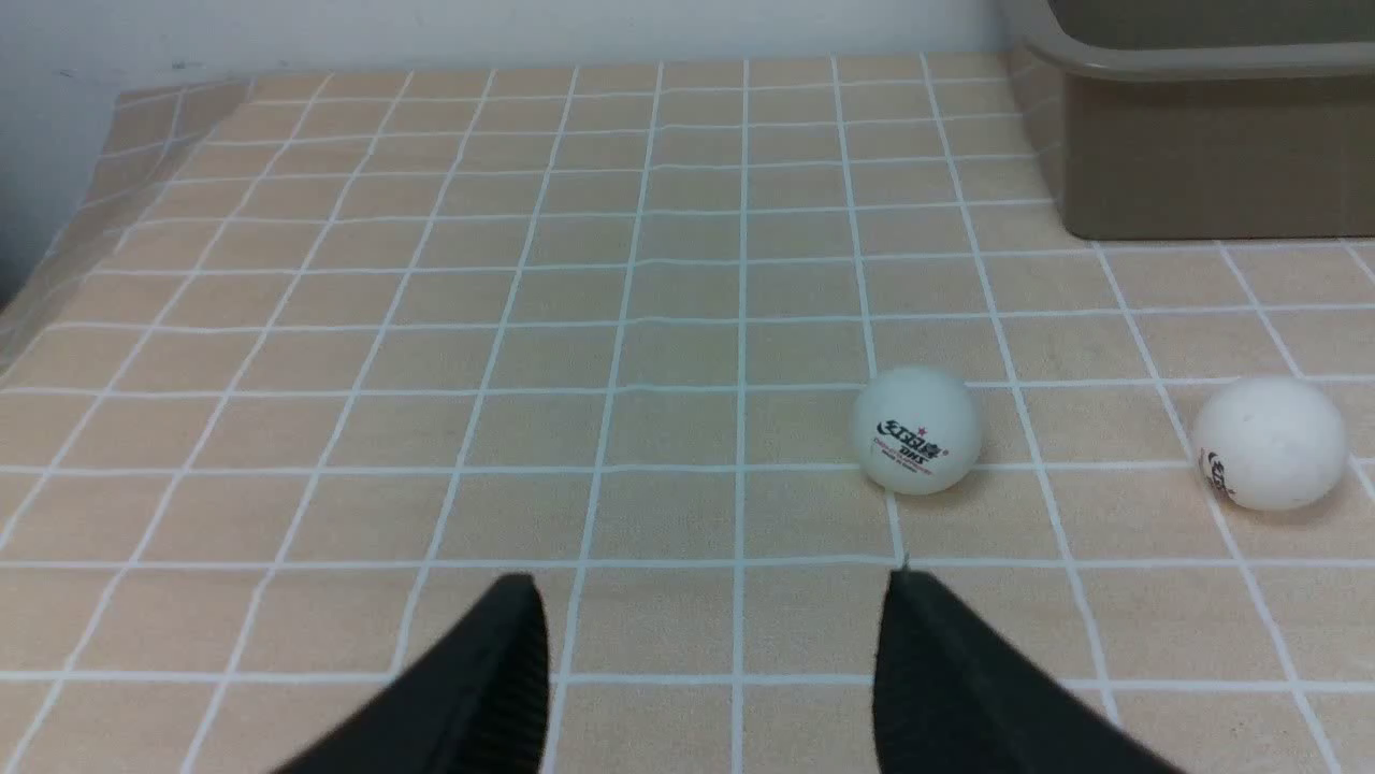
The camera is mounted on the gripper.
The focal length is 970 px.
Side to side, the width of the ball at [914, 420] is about 3.8 centimetres.
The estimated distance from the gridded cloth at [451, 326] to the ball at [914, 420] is 18.5 centimetres.
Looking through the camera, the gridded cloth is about 37.6 centimetres away.
